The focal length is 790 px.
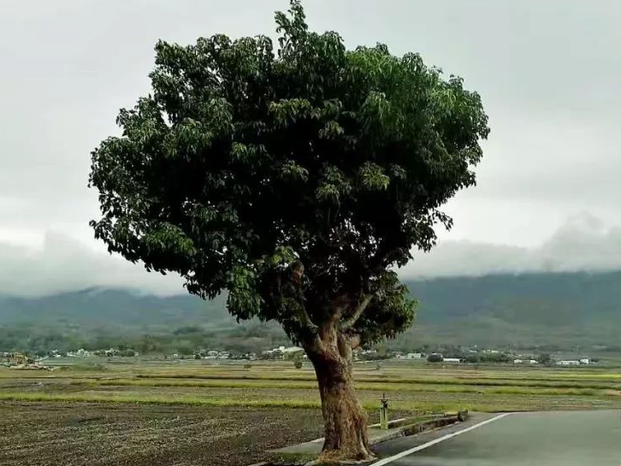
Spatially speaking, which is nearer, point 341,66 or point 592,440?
point 341,66

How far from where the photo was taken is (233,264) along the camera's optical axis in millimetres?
14123

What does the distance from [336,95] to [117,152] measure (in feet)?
13.9

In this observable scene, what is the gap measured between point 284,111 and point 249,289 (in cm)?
319

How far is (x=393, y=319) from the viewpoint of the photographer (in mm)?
18512

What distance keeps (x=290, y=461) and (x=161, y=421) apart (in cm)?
1928

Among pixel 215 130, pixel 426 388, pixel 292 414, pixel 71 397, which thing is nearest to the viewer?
pixel 215 130

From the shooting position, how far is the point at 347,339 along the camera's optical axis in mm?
17075

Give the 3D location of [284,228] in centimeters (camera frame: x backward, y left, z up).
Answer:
(-1609, 53, 9)

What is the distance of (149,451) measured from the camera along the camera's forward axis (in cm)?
2194

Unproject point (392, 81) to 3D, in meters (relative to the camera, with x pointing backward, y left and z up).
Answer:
(-14.69, -1.53, 2.83)

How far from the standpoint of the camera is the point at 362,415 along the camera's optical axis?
1649cm

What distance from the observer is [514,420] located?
29860mm

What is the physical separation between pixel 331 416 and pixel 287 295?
2818 mm

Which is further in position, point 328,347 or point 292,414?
point 292,414

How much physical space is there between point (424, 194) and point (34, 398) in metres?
45.9

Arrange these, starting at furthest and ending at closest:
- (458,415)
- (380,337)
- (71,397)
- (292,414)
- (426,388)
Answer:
1. (426,388)
2. (71,397)
3. (292,414)
4. (458,415)
5. (380,337)

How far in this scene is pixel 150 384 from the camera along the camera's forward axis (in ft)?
249

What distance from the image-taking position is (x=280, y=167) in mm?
14667

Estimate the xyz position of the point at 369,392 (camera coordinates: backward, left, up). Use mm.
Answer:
(-62537, -4668, -12650)

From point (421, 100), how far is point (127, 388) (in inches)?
2297

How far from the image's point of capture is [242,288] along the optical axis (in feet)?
44.8

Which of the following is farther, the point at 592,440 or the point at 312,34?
the point at 592,440
